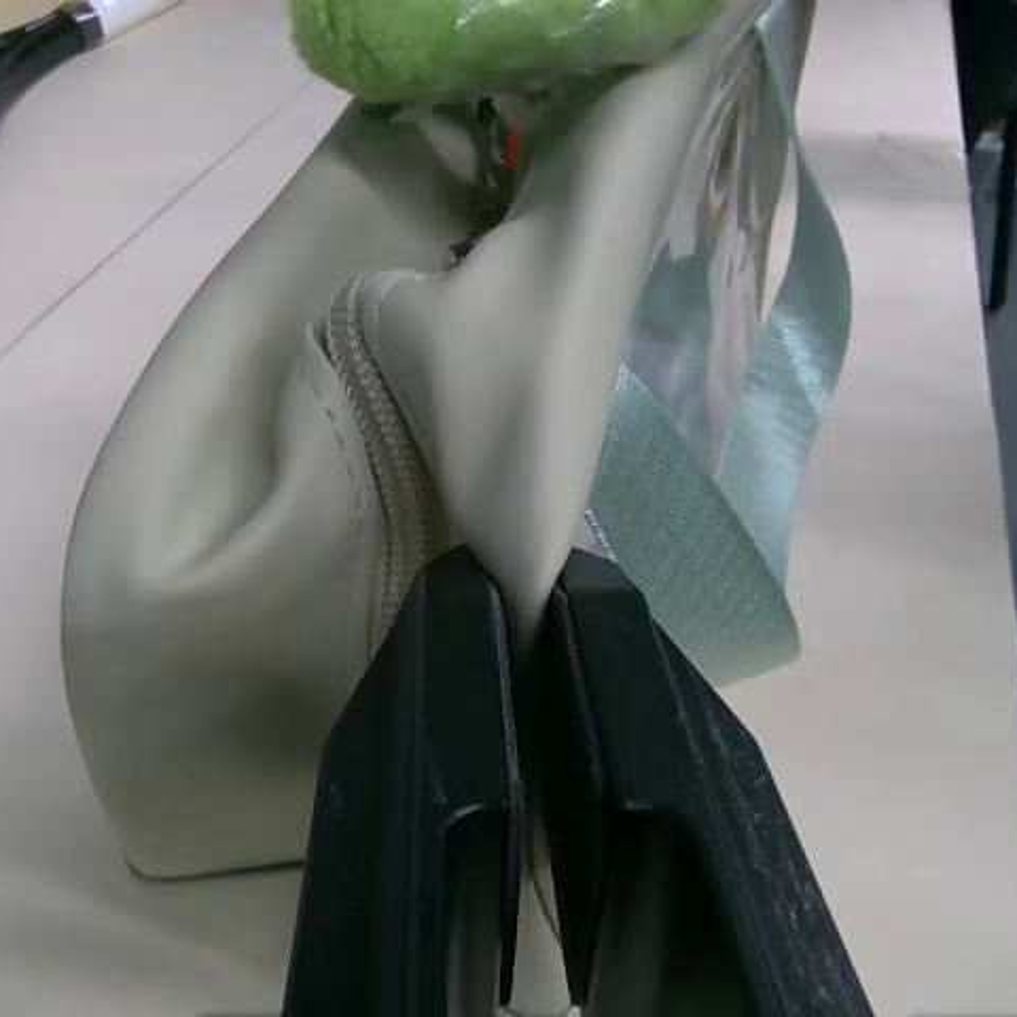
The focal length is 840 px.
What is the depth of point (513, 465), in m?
0.086
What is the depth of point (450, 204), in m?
0.144
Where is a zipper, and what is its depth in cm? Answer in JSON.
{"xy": [412, 509], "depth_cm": 10.2}
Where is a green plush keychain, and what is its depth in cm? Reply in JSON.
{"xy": [393, 51], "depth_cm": 11.6}
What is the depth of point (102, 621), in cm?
11.0
